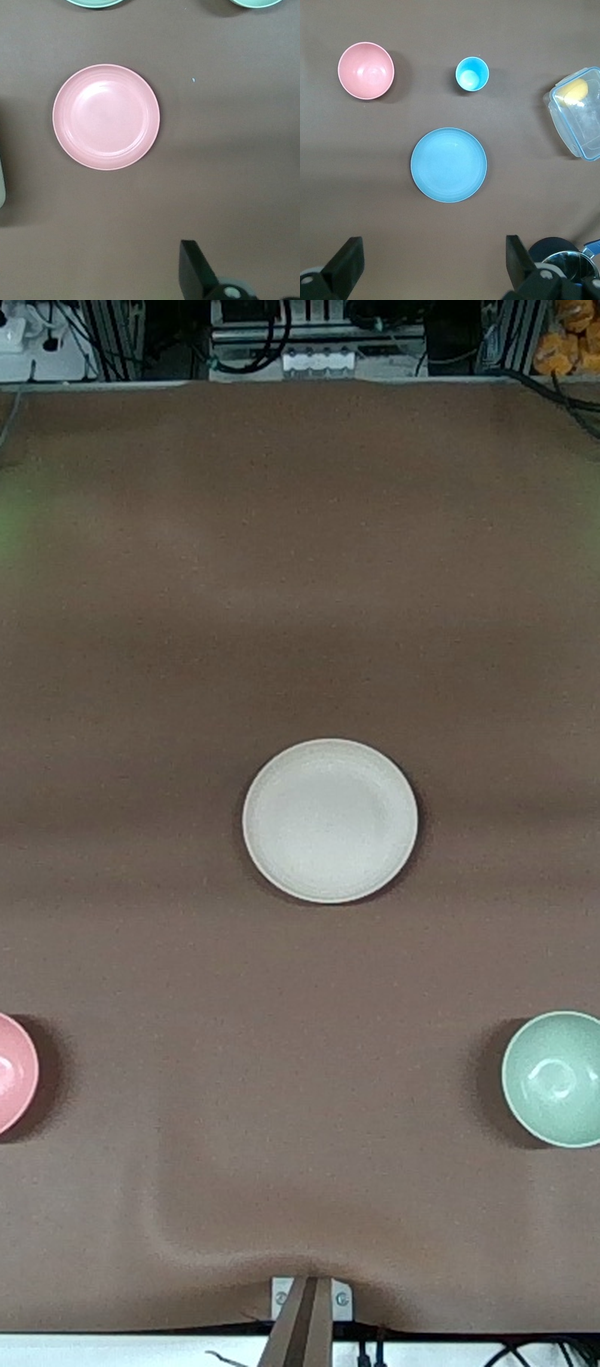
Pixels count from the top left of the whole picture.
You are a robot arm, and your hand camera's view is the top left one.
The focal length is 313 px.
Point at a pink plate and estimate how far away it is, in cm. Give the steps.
Pixel: (105, 116)
Edge pixels: (52, 117), (159, 117)
Size in the image = 159 − 52 = 107 px
Actual size ≈ 20.0 cm
Distance from the camera = focal length × actual size / size in the image = 313 × 20.0 / 107 = 58.5 cm
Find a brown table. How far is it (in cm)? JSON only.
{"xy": [234, 200], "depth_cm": 61.9}
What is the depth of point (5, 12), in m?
0.564
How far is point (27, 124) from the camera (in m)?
0.609
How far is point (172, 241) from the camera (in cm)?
64.5
